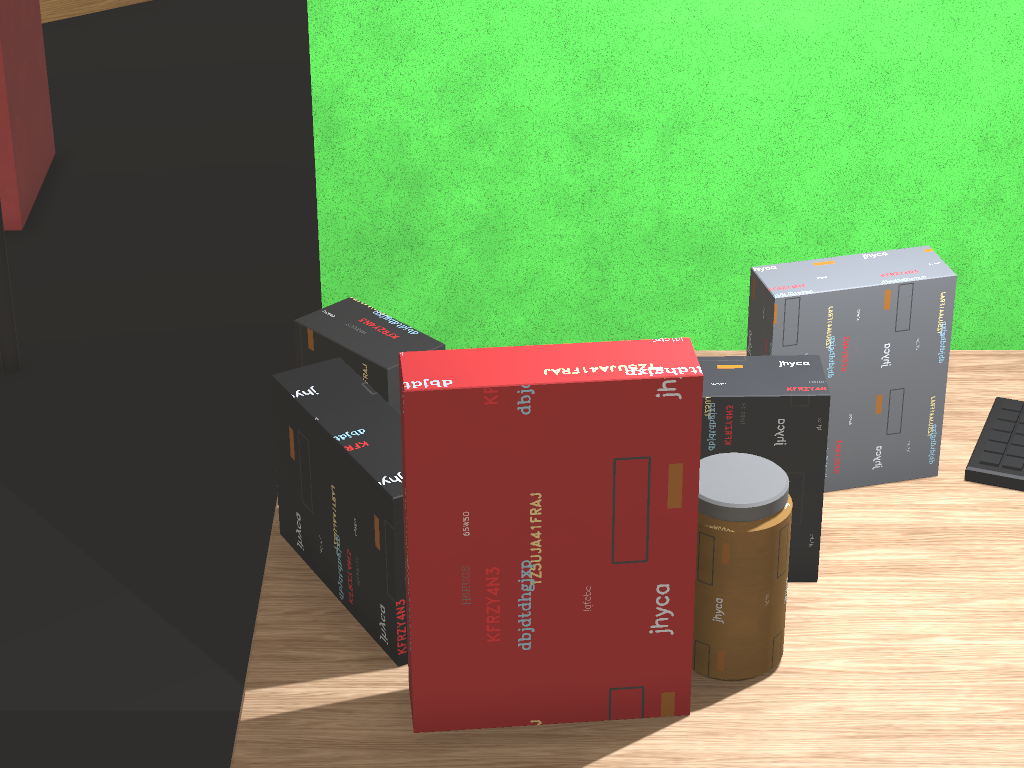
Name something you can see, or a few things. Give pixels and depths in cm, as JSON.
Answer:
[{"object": "jar", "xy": [740, 566], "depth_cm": 169.1}]

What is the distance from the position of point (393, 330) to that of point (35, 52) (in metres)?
2.33

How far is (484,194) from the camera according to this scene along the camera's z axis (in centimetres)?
245.2

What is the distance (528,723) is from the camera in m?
1.70

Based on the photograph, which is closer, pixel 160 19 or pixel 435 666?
pixel 435 666

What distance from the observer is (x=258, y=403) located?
3.58 meters

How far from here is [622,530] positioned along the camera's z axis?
5.342 ft

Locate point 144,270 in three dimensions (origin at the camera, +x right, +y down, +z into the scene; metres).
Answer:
(-0.612, -0.189, 3.976)

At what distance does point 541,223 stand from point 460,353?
2.886 feet

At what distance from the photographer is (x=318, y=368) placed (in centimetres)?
185.9

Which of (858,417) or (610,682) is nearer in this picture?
(610,682)

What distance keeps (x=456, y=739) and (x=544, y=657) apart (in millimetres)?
87

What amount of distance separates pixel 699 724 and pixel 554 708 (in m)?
0.10

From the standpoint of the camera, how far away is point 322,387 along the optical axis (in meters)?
1.83

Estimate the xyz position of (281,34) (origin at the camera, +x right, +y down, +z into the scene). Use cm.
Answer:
(-47.6, -72.2, 493.1)

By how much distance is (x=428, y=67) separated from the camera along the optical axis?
2.38m

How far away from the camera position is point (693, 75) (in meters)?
2.39

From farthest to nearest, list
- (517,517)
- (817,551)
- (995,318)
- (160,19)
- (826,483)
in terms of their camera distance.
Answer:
(160,19) > (995,318) > (826,483) > (817,551) > (517,517)
